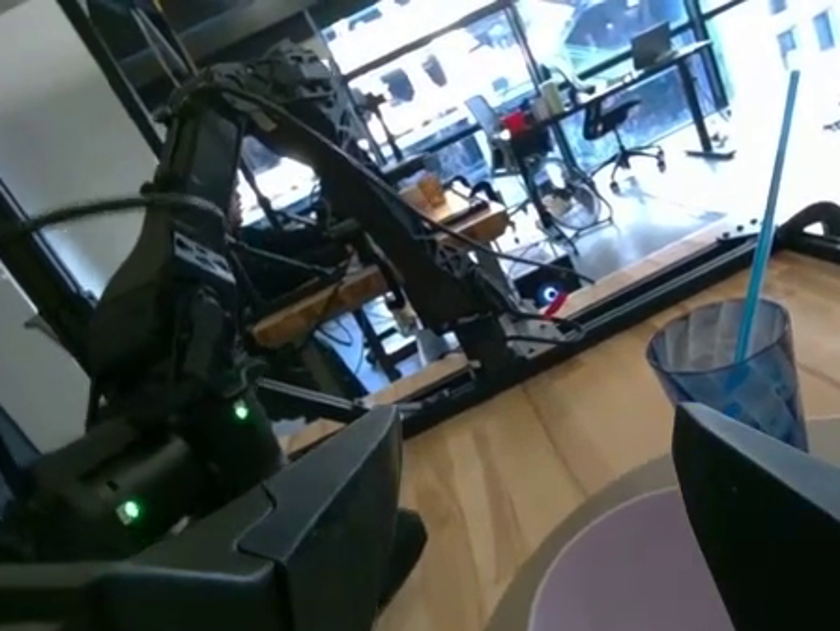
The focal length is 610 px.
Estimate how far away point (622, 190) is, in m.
4.68
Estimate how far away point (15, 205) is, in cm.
56.7
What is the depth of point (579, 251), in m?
3.77
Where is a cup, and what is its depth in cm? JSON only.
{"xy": [749, 390], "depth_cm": 35.1}
